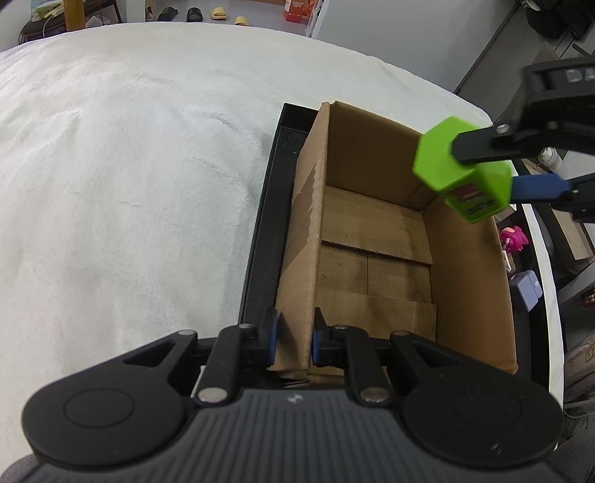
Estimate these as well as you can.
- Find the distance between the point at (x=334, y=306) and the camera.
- About 20.5 centimeters
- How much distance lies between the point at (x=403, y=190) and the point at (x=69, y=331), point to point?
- About 32.8 centimeters
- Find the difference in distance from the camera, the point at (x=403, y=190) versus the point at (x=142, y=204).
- About 4.0 centimeters
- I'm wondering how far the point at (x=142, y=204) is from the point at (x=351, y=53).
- About 52.3 centimeters
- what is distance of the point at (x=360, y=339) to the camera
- About 8.9 centimeters
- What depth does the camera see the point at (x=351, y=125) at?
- About 19.7 centimeters
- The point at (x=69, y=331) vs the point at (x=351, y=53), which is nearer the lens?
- The point at (x=69, y=331)
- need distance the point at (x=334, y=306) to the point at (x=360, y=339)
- About 11.7 centimeters
